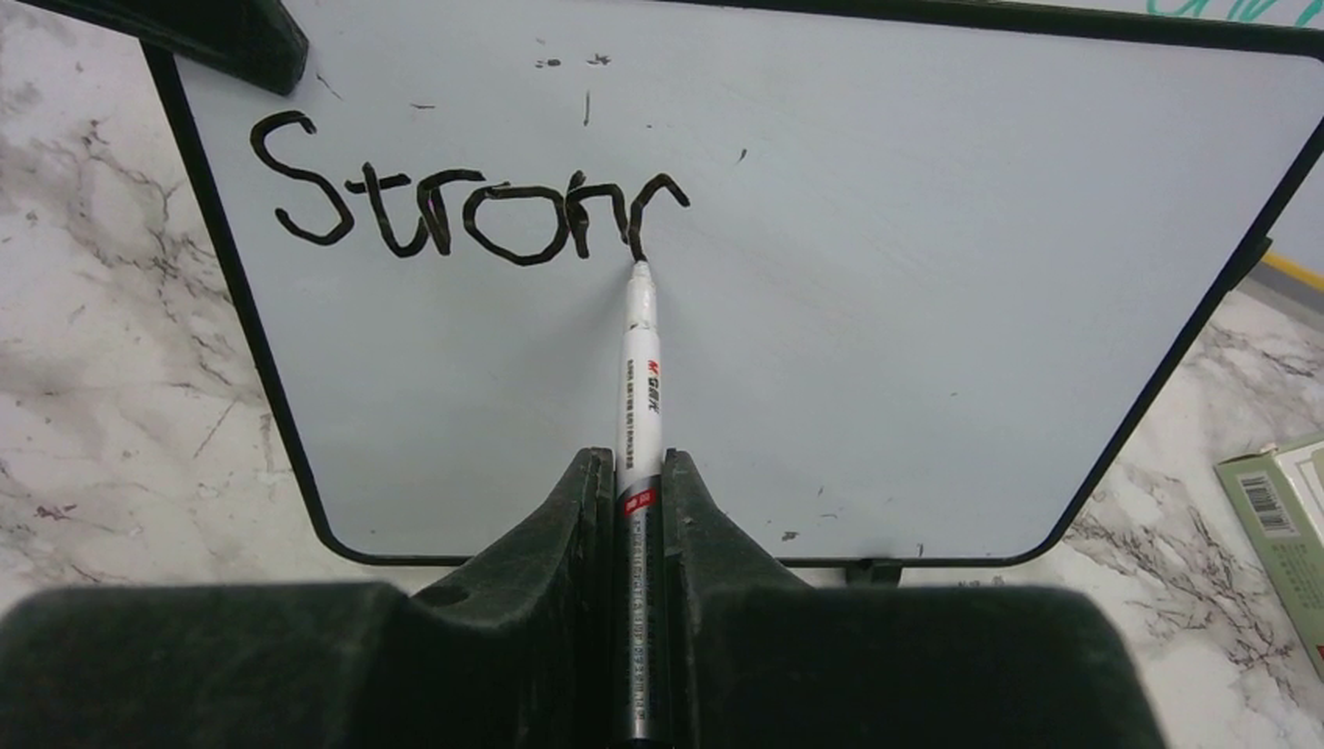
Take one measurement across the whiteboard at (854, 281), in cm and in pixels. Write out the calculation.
Physical span: about 30.4 cm
Endpoints: (230, 281), (1234, 281)
Span in pixels = 1234 - 230 = 1004 px
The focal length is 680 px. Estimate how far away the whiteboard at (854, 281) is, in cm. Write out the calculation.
Depth = focal length * physical span / span in pixels = 680 * 30.4 / 1004 = 20.6 cm
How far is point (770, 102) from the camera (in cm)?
17.2
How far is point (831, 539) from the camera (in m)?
0.280
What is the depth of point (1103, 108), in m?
0.177
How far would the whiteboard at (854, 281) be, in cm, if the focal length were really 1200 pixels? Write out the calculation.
Depth = focal length * physical span / span in pixels = 1200 * 30.4 / 1004 = 36.3 cm
